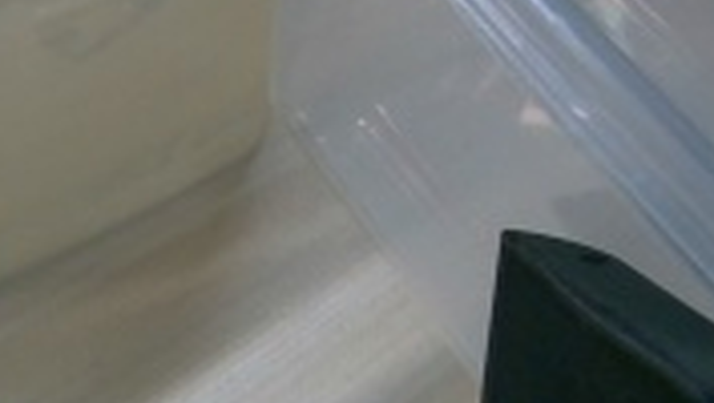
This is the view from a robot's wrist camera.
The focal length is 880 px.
depth to the cream tub located at x=2, y=54	17cm
which nearer point x=139, y=26 or point x=127, y=135	point x=139, y=26
point x=66, y=54 distance to camera	18cm
sensor-to-point x=78, y=18 distance	18cm
